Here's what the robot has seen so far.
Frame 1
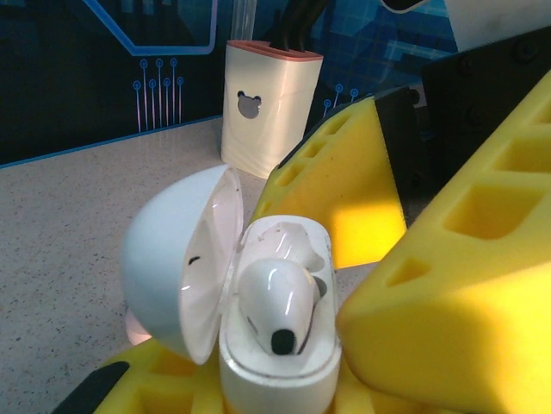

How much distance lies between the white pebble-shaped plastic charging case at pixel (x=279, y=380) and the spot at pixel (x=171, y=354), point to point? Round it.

Approximately 0.03 m.

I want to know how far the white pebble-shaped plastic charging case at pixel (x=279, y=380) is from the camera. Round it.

Approximately 0.05 m.

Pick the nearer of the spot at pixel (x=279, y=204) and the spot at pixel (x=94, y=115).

The spot at pixel (x=279, y=204).

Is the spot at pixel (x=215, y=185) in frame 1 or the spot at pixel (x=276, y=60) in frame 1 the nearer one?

The spot at pixel (x=215, y=185) in frame 1.

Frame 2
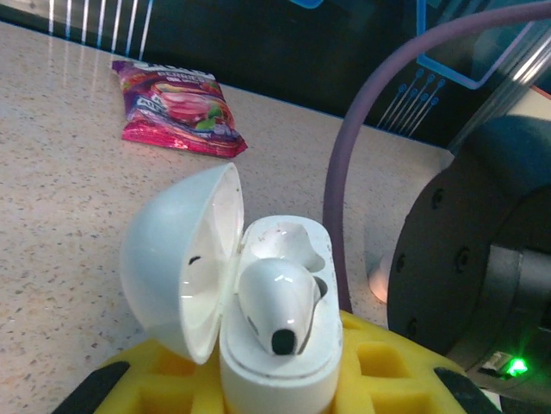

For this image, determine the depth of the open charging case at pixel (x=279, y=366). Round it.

Approximately 0.05 m.

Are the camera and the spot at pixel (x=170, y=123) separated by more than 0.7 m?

No.

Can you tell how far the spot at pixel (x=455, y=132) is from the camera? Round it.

Approximately 0.85 m.

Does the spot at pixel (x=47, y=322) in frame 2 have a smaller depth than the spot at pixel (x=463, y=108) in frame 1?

No.

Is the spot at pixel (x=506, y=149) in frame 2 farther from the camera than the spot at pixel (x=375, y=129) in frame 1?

No.

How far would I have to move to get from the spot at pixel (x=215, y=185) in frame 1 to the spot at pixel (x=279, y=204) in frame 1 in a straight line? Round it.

Approximately 0.03 m.

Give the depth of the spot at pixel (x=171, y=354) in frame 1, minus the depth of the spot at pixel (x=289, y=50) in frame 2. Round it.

-0.50 m.

